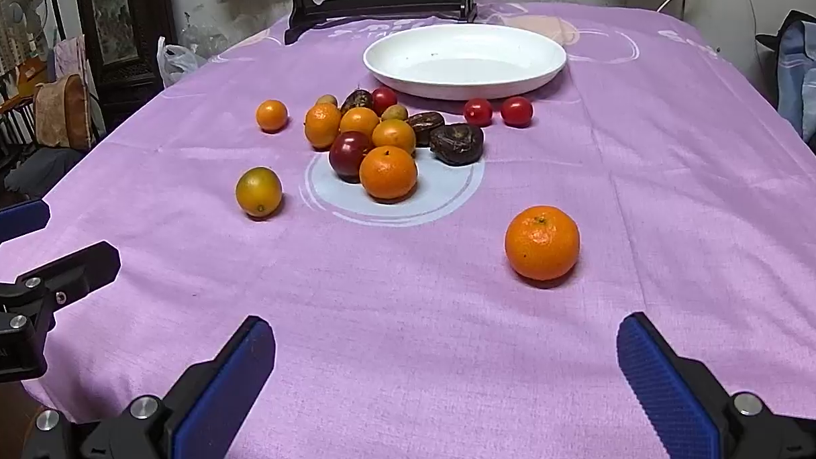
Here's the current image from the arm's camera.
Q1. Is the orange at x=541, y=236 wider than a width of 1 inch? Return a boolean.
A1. True

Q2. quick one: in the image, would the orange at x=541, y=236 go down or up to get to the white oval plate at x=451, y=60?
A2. up

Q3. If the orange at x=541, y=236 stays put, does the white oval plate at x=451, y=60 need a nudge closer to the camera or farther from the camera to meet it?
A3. closer

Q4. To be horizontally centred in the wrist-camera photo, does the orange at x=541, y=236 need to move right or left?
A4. left

